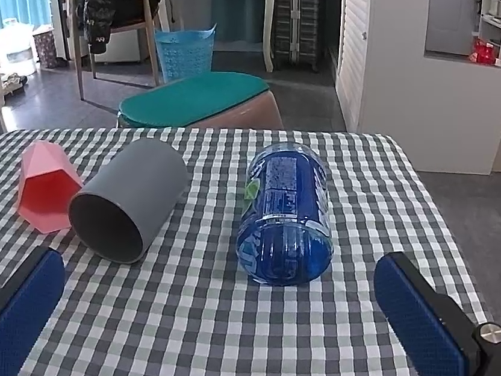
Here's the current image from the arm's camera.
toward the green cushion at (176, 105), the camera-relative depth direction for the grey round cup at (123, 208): farther
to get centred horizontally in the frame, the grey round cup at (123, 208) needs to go right.
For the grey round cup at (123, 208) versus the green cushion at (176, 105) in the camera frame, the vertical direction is down.
